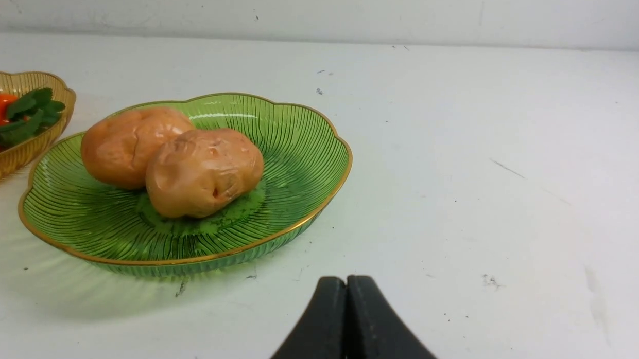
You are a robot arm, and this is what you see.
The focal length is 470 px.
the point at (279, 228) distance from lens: 355 mm
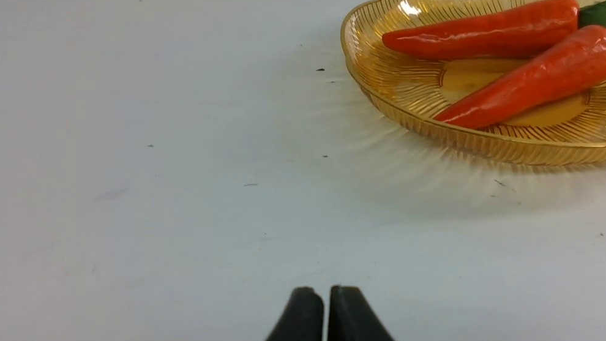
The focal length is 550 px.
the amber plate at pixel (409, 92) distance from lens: 406 mm
